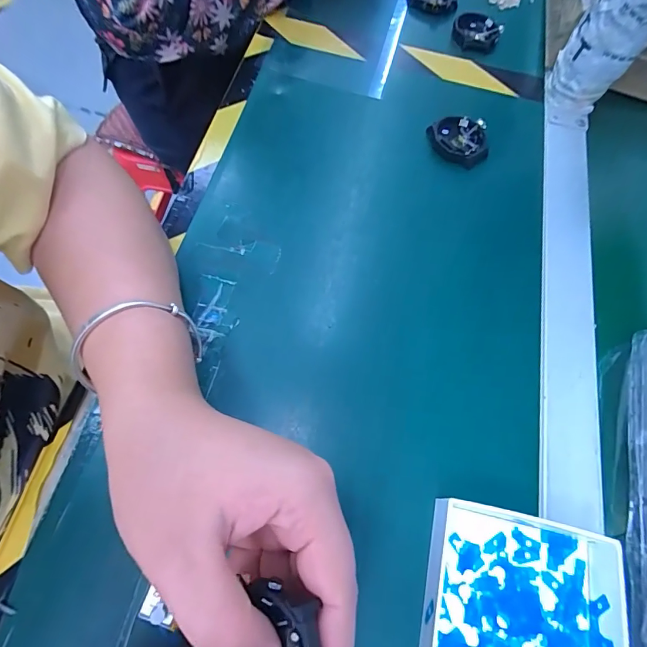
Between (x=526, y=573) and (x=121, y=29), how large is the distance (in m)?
0.534

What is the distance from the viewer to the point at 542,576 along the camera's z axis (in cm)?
23.0

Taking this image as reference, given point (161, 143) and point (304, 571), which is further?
point (161, 143)

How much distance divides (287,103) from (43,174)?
0.235 m

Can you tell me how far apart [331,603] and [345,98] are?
40.2 cm

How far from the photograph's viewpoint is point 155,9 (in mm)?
364

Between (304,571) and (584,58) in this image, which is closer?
(304,571)

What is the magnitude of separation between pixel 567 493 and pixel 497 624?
8.9 centimetres

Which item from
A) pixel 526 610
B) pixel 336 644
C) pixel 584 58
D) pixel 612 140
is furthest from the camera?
pixel 612 140

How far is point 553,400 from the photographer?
0.279 m

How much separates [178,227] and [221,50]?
249 millimetres

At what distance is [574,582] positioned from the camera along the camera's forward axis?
0.230 meters

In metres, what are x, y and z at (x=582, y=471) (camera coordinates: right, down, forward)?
(0.170, 0.097, 0.258)

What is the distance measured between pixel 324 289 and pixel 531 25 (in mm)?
422

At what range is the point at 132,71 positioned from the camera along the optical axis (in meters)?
0.571

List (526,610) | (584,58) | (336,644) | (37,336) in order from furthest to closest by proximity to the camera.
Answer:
(584,58) > (37,336) > (526,610) > (336,644)

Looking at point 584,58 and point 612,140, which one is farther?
point 612,140

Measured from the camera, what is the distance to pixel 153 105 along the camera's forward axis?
59.6cm

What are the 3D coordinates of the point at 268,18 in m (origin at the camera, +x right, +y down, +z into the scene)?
(-0.058, -0.321, 0.424)

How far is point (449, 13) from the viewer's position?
1.521 ft

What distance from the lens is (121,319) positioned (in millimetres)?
193

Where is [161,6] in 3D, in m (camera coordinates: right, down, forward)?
(-0.147, -0.286, 0.365)

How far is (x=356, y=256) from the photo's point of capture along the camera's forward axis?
0.319m
